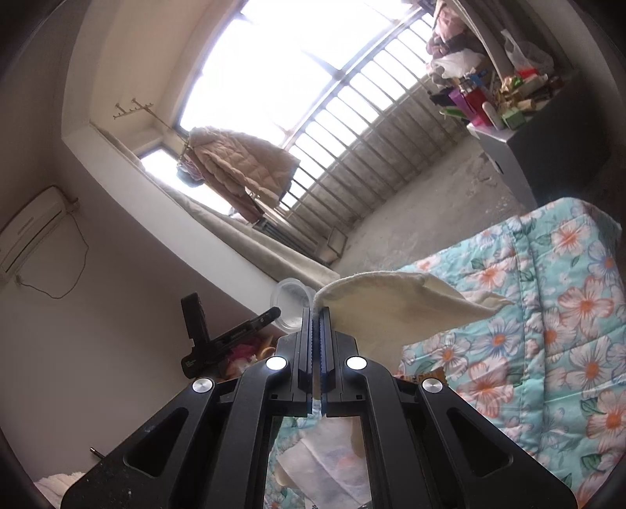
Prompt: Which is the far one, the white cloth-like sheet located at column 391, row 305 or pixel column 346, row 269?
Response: pixel column 346, row 269

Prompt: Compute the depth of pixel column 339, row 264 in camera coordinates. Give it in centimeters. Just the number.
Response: 214.1

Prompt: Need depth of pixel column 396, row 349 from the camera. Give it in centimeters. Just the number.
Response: 15.1

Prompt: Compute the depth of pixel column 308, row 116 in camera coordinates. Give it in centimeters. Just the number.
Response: 181.0

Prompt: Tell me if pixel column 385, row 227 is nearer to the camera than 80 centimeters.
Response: no

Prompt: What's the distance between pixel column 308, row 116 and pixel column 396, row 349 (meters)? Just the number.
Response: 2.101

